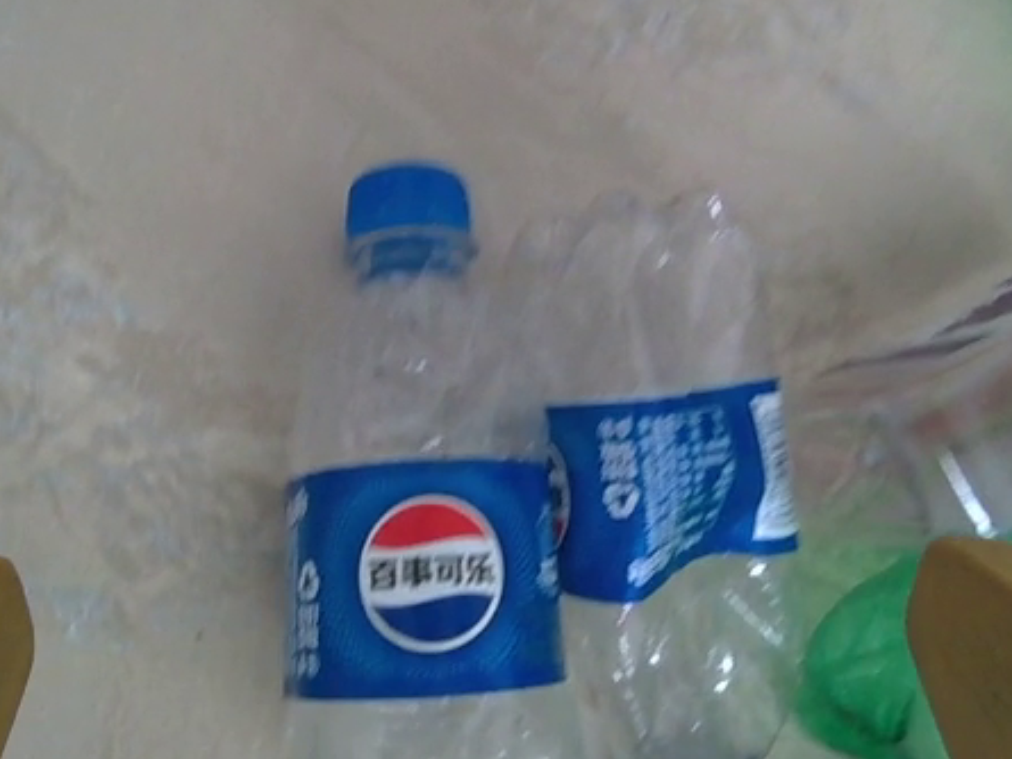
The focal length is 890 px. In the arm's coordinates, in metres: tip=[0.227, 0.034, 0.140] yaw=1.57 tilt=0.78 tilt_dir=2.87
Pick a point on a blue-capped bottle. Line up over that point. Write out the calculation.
Blue-capped bottle: at (415, 564)
Where the gripper would land: (352, 561)
Gap right in the image ~ 0.011 m
Gap up in the image ~ 0.000 m
Image right, in the arm's axes = (cos(yaw), sin(yaw)) = (cos(1.57), sin(1.57)) = (0.001, 1.000)
Image up, in the arm's axes = (-sin(yaw), cos(yaw)) = (-1.000, 0.001)
Move = gap right * image right + gap up * image up = 0.011 * (0.001, 1.000) + 0.000 * (-1.000, 0.001) = (0.000, 0.011) m
Goal = tip + move = (0.227, 0.034) + (0.000, 0.011) = (0.227, 0.045) m
Distance to move = sqrt(0.000**2 + 0.011**2) = 0.011 m
Lined up to begin with (within 0.02 m)? 0.011 < 0.02, so yes
